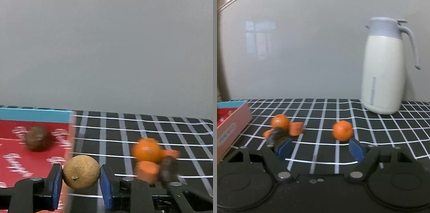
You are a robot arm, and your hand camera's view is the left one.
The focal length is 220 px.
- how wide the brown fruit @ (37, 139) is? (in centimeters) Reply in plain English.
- A grasp on the brown fruit @ (37, 139) requires a jaw opening of about 4.3 centimeters.
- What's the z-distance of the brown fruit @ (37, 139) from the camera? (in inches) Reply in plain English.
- From the viewpoint of this photo, the brown fruit @ (37, 139) is 12.7 inches away.
